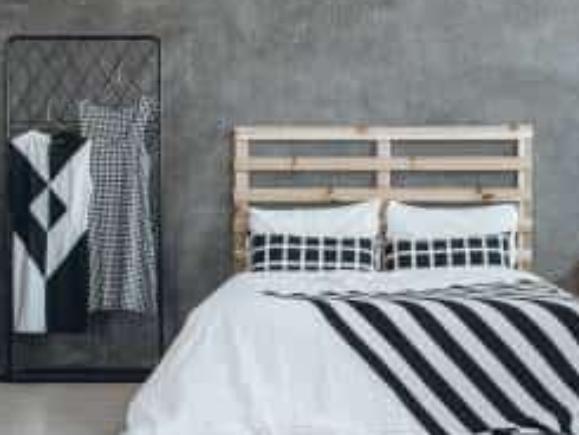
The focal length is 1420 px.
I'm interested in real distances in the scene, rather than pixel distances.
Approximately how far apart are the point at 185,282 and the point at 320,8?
1.57 m

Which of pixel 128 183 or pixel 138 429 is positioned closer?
pixel 138 429

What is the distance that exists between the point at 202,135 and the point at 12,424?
2.13 m

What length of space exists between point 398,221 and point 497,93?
36.2 inches

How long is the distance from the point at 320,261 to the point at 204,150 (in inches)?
39.1

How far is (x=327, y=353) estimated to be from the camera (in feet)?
17.5

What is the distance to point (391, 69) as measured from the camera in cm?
733

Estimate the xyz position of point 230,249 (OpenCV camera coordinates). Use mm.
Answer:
(-301, 163, 7381)

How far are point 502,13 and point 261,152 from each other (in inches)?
56.7

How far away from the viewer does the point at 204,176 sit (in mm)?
7381

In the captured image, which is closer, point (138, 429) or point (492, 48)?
point (138, 429)

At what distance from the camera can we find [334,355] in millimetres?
5330

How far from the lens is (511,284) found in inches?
238

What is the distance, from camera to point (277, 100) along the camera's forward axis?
7.37 meters

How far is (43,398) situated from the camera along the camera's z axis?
655 centimetres

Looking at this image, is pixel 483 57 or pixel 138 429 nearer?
pixel 138 429

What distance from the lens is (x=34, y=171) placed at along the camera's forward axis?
7058 millimetres

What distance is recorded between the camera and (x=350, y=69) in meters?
7.34

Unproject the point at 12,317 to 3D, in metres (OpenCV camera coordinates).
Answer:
(-1.35, 0.49, 7.09)

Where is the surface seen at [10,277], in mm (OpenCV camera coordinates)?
(-1376, 296, 7179)

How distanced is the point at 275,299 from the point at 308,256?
1.37 meters
